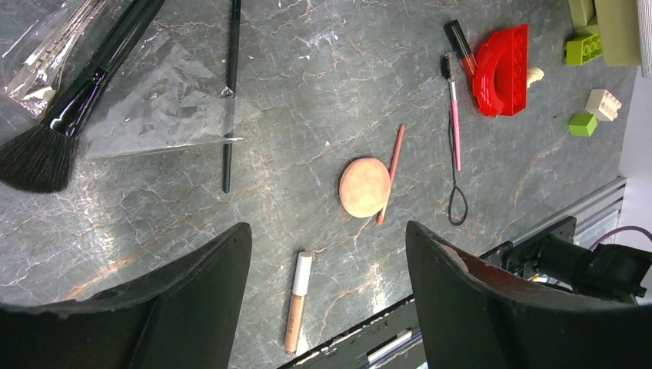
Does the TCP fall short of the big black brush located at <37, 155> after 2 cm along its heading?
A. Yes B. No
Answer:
A
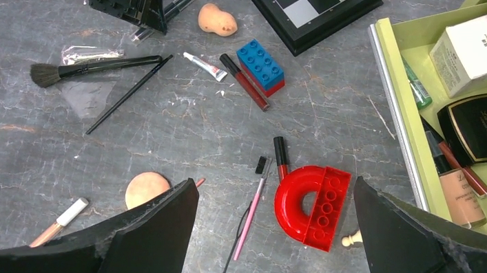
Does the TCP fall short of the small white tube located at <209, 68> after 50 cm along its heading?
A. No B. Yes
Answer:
A
